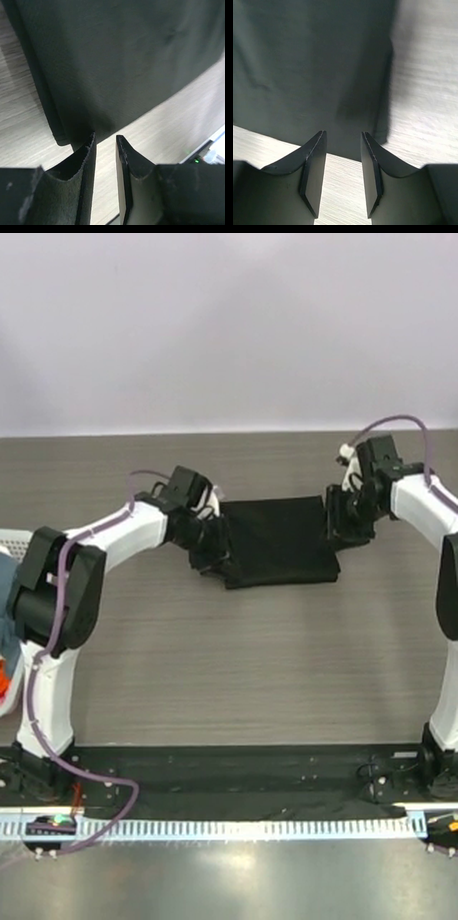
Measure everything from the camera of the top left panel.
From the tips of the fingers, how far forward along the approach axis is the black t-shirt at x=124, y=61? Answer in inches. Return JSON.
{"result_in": 2.1}
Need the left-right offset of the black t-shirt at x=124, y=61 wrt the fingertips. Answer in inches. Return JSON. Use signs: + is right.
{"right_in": 0.6}
